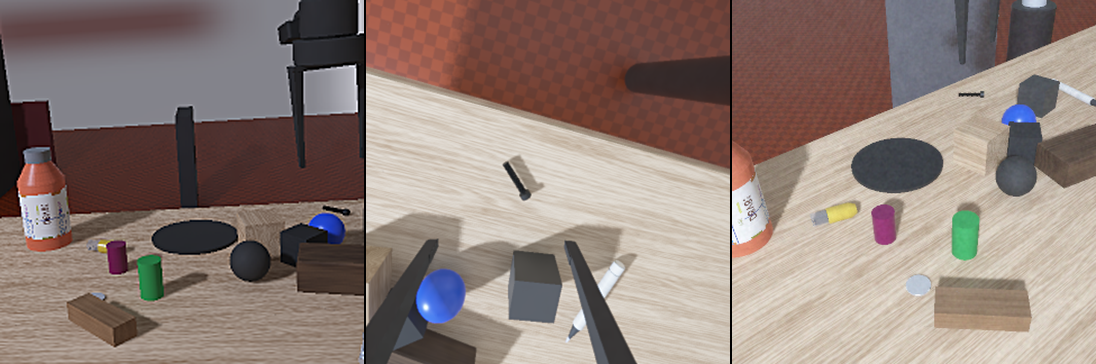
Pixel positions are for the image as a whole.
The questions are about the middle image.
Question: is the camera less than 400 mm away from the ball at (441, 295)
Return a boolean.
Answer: true

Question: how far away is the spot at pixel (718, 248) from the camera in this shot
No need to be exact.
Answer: roughly 279 mm

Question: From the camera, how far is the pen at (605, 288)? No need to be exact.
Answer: roughly 266 mm

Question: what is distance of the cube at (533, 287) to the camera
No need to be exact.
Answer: roughly 221 mm

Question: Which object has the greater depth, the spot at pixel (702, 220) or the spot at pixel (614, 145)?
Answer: the spot at pixel (702, 220)

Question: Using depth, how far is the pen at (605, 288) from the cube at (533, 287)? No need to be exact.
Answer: roughly 77 mm

